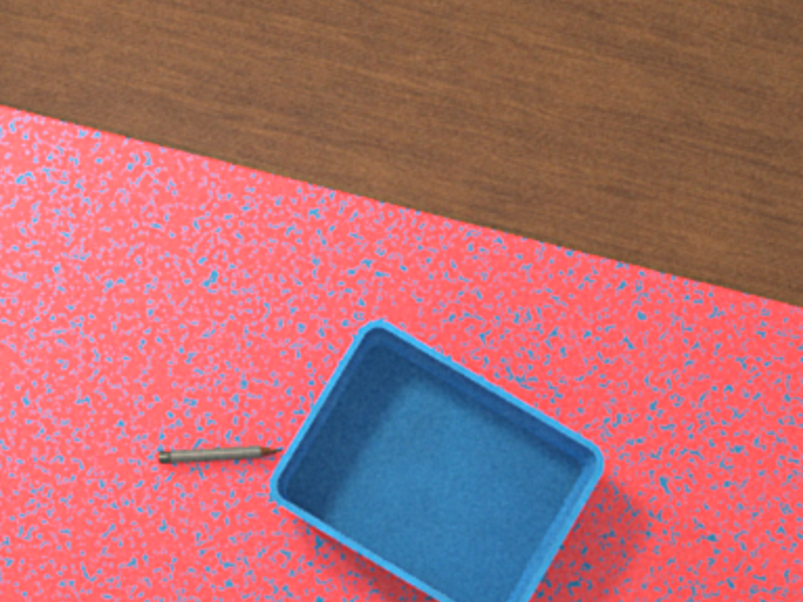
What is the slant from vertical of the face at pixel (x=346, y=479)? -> 90 degrees
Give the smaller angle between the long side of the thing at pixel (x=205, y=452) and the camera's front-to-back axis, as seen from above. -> 84 degrees
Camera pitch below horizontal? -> 80 degrees
